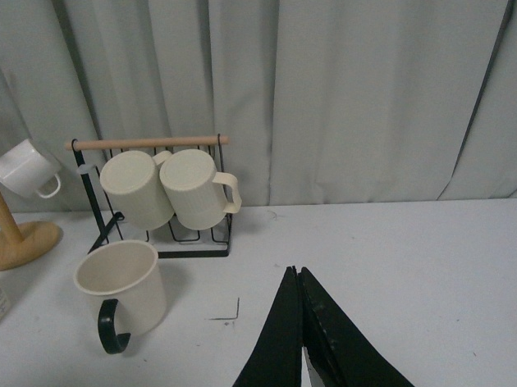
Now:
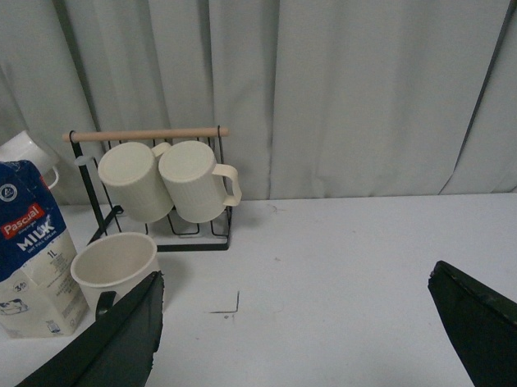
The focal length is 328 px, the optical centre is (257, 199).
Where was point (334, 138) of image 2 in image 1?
[333, 145]
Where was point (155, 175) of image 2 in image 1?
[156, 184]
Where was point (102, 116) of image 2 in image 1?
[104, 124]
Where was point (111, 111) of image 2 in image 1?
[112, 119]
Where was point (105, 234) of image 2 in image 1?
[106, 240]
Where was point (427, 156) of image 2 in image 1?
[425, 162]
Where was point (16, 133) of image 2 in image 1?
[18, 141]
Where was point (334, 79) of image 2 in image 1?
[332, 87]
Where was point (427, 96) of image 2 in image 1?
[425, 104]
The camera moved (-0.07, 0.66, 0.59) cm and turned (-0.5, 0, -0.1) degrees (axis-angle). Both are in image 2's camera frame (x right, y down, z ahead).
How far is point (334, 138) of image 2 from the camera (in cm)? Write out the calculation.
In image 1: (333, 145)
Lens distortion: small
Corrected for the turn = (333, 145) rotated by (0.5, 0, 0.1) degrees = (333, 142)
Shift in y = 142 - 138 = 4 px, too small to triangulate
Depth ~ 55.9 cm
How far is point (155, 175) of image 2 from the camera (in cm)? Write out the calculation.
In image 1: (156, 184)
Lens distortion: small
Corrected for the turn = (156, 184) rotated by (0.5, 0, 0.1) degrees = (156, 181)
Shift in y = 181 - 175 = 6 px, too small to triangulate
Depth ~ 43.4 cm
